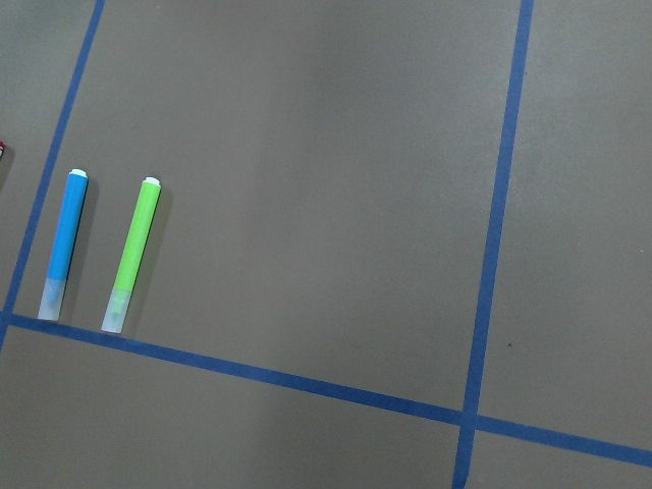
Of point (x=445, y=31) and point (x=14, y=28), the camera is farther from point (x=14, y=28).
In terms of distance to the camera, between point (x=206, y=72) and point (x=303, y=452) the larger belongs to point (x=206, y=72).
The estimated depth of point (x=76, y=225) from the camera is 414 mm.
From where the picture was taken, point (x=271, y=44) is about 425 mm away.
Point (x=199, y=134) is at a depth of 418 mm.
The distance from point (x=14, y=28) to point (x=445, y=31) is 432 mm.
